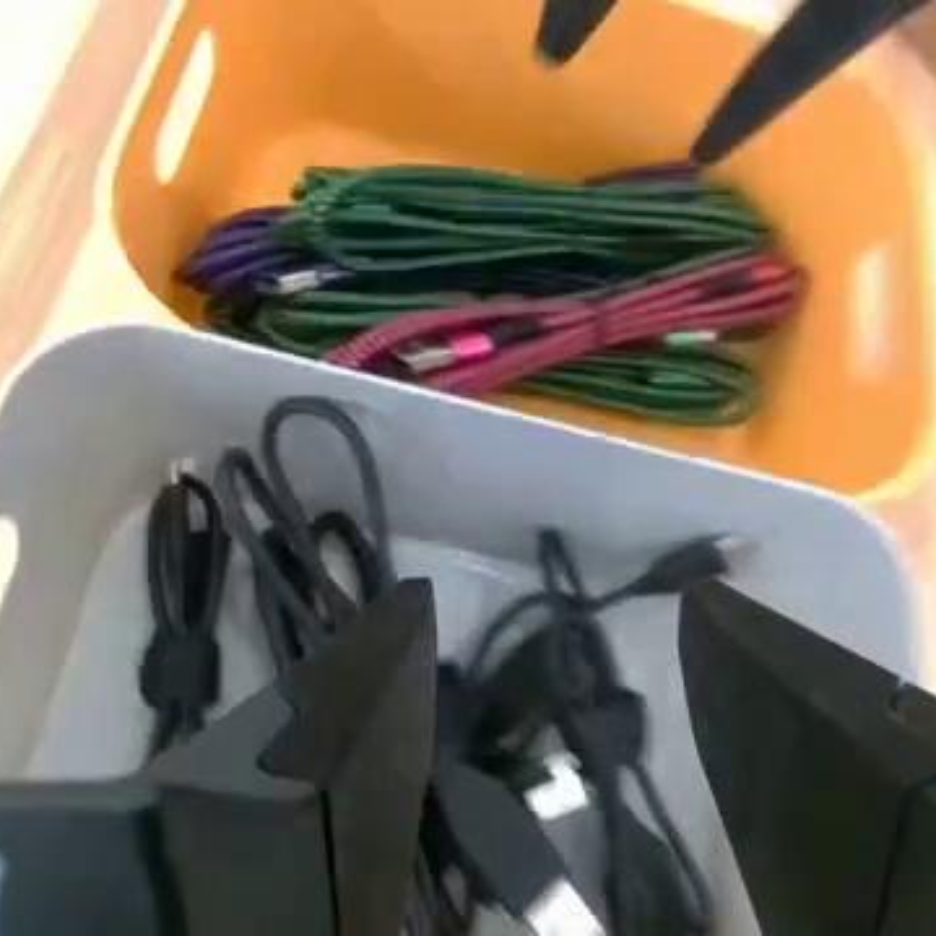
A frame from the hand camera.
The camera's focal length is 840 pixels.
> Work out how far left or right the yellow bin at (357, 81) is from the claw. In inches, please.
2.1 left
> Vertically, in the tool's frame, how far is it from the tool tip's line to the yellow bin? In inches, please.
3.3 up
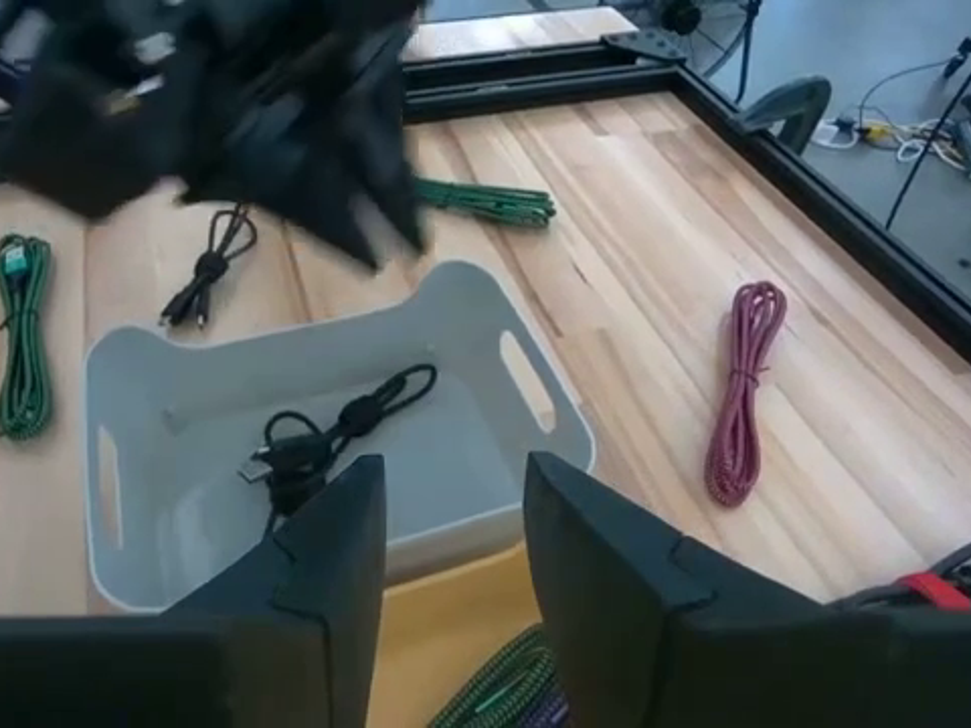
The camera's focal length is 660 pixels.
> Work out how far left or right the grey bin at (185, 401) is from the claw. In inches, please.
4.8 left
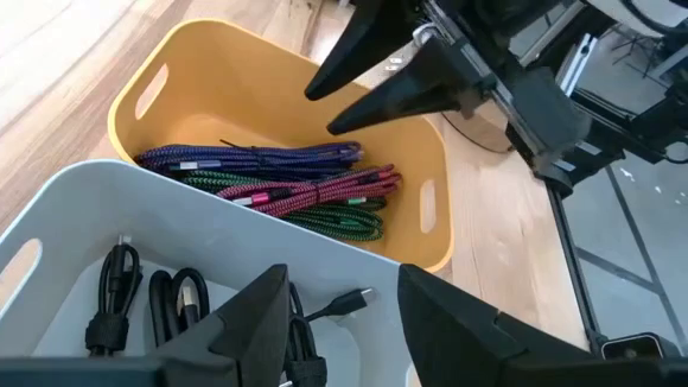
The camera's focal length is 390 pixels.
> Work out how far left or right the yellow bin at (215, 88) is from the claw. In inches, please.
3.4 left
